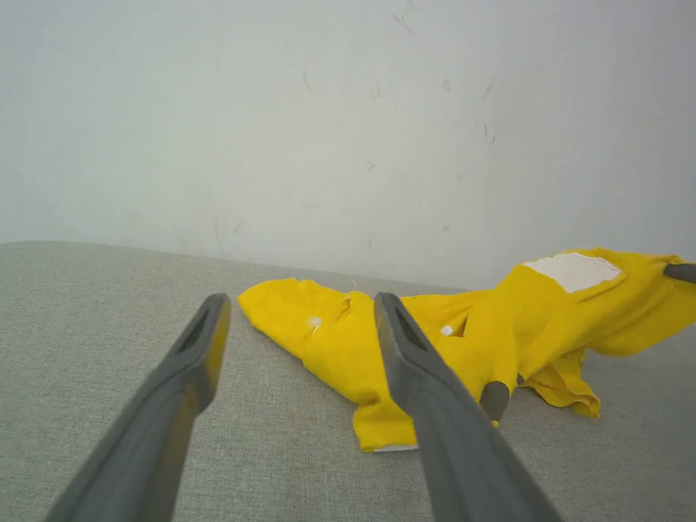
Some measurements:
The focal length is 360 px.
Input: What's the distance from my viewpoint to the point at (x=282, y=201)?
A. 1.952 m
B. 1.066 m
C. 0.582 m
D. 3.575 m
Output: C
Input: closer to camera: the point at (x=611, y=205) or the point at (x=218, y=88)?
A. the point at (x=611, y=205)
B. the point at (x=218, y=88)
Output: B
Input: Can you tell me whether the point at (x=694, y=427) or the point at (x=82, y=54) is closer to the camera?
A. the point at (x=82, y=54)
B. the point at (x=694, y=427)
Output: B
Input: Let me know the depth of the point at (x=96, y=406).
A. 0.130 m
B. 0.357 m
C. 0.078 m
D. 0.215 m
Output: D
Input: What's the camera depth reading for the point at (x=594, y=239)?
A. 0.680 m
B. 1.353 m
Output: A
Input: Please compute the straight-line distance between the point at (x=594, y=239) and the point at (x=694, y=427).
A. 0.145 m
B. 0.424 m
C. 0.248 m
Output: B
